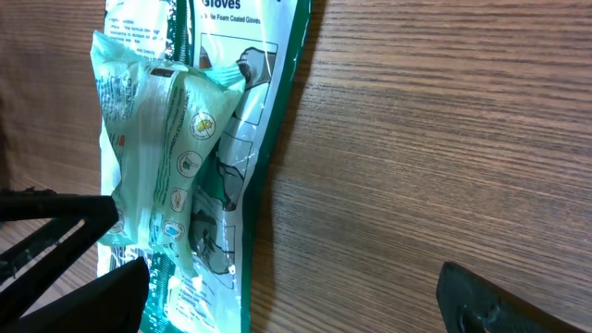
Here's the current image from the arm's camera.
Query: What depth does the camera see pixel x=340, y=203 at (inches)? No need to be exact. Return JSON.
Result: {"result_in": 6}
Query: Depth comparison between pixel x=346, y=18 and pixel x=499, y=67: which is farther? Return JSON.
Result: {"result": "pixel x=346, y=18"}
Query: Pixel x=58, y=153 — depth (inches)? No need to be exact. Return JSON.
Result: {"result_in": 10}
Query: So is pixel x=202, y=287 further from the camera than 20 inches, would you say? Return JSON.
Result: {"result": false}
